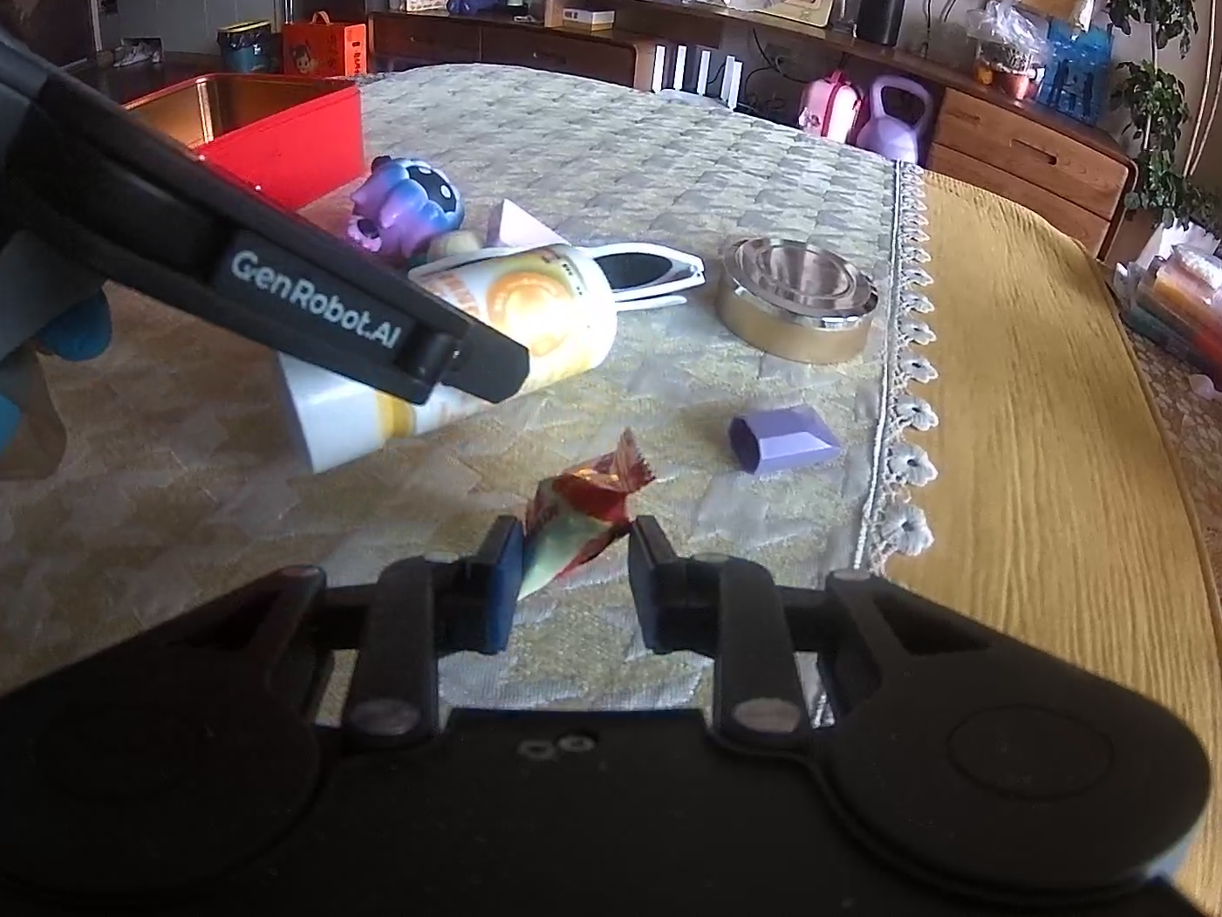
Q1. The purple toy near <768, 442>: how wide? I need it in cm.
A1. 2.1 centimeters

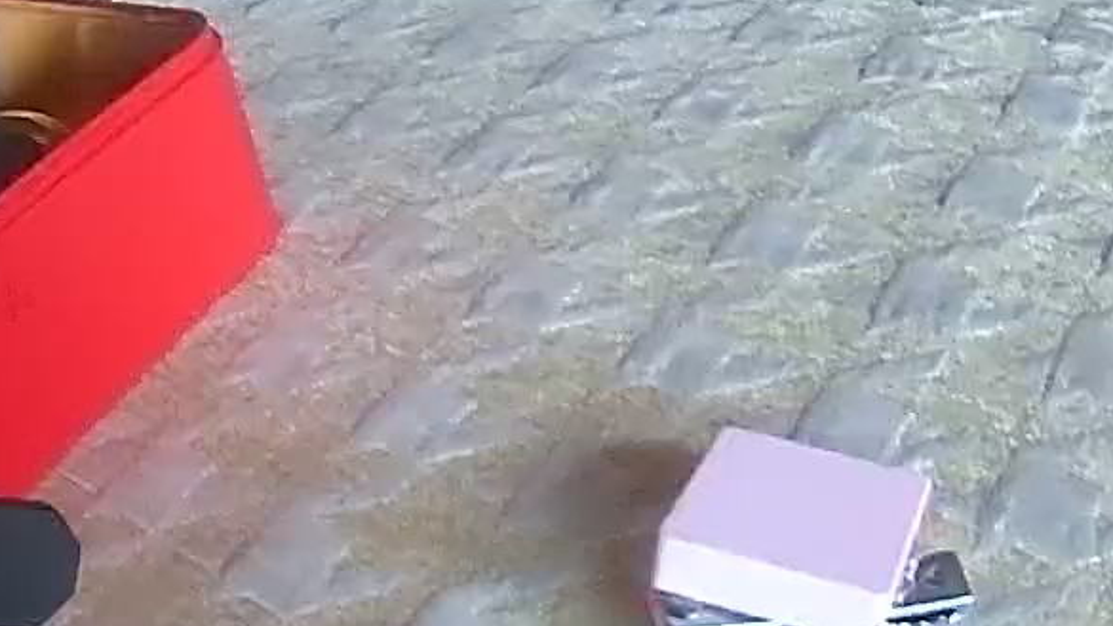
Q2. The pink block near <784, 531>: how wide? I need it in cm.
A2. 4.1 centimeters

